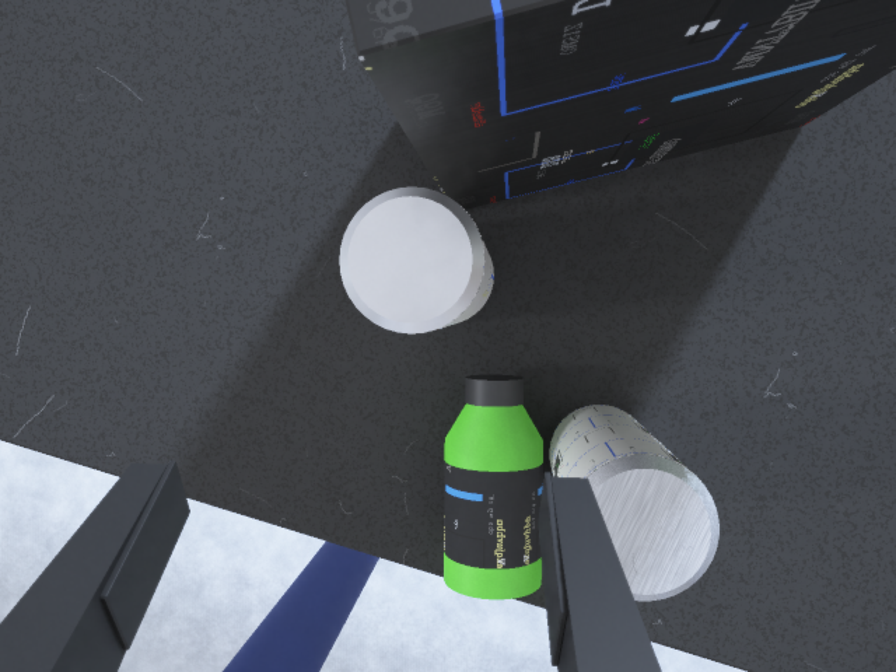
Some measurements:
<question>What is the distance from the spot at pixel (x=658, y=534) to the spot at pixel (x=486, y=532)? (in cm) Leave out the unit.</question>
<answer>10.9</answer>
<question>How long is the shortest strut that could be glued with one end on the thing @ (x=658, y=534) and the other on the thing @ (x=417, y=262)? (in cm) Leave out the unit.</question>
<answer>7.4</answer>
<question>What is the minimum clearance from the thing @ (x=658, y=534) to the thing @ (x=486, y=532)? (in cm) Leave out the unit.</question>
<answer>0.4</answer>
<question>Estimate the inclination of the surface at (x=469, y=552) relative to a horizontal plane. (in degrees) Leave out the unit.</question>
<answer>25</answer>
